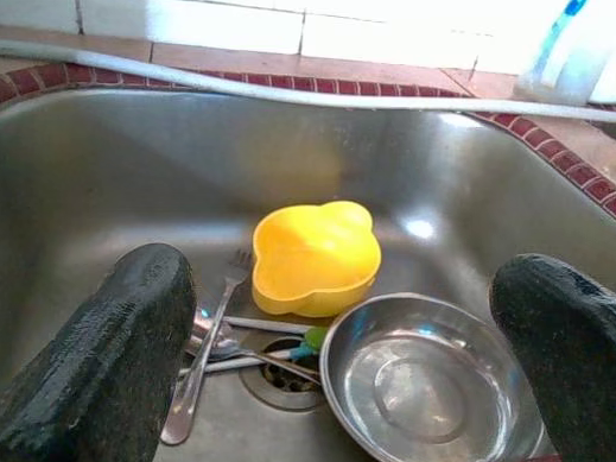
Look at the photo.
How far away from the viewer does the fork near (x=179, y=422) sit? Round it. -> Estimated at 31 cm.
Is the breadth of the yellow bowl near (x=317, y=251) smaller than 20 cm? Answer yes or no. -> yes
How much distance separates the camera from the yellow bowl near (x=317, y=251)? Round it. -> The camera is 42 cm from the yellow bowl near (x=317, y=251).
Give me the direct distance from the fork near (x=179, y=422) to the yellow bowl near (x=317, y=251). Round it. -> Approximately 18 cm.
